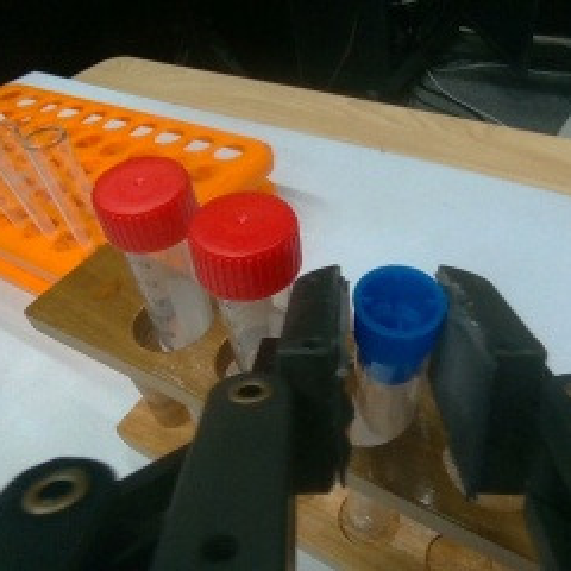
Operator: If a spotlight crossed the photo starting at the left edge, would it light the blue screw cap at x=398, y=298 after or before lighting the centre?
(1) before (2) after
Robot: 2
Operator: Which way, right or left, is the correct direction to pan the camera to centre the blue screw cap at x=398, y=298?
(1) left (2) right
Robot: 2
